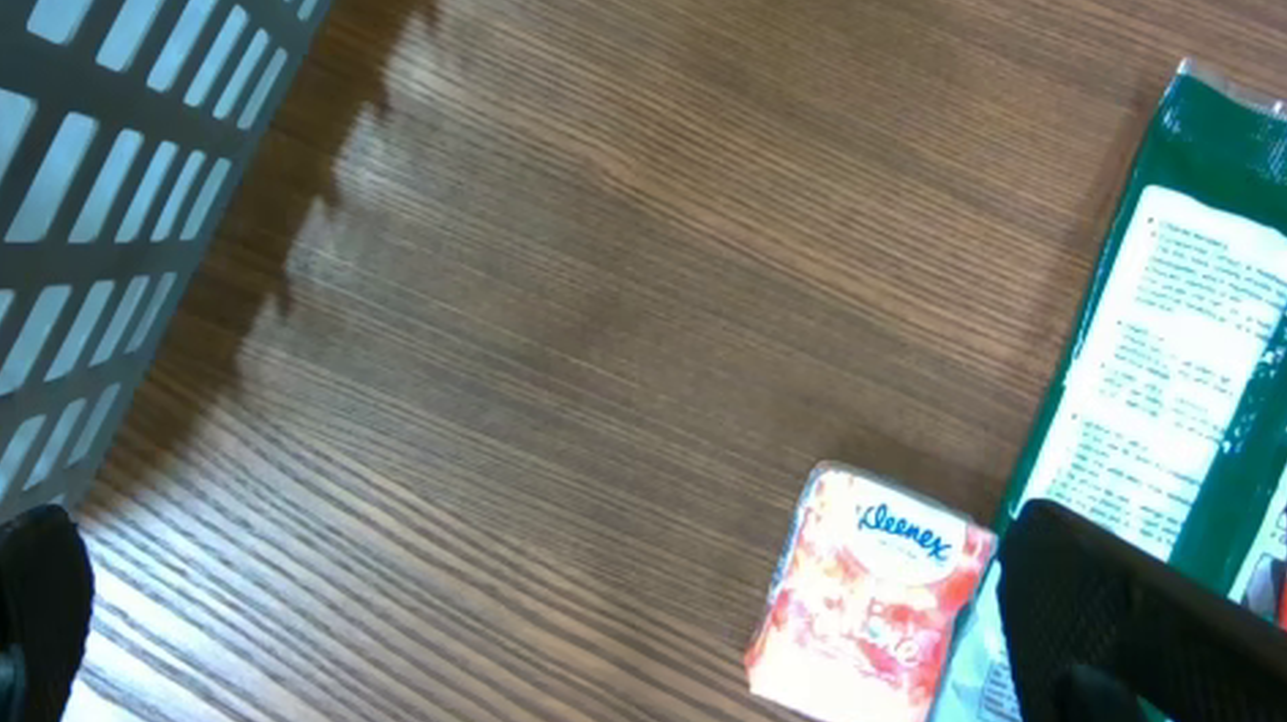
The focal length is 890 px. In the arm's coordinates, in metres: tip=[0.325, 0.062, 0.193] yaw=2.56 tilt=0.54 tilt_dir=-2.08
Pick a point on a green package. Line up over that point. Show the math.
Green package: pixel (1242, 358)
Going straight down, the gripper lands at: (574, 390)
Error right in the picture ~ 0.211 m
Error up in the picture ~ 0.013 m
Picture right, in the arm's axes = (cos(yaw), sin(yaw)) = (cos(2.56), sin(2.56)) = (-0.836, 0.549)
Picture up, in the arm's axes = (-sin(yaw), cos(yaw)) = (-0.549, -0.836)
Move = error right * picture right + error up * picture up = 0.211 * (-0.836, 0.549) + 0.013 * (-0.549, -0.836) = (-0.184, 0.105) m
New position = tip + move = (0.325, 0.062) + (-0.184, 0.105) = (0.141, 0.167) m
Distance to move = sqrt((-0.184)**2 + 0.105**2) = 0.212 m
Lined up already (within 0.02 m)? 0.212 >= 0.02, so no
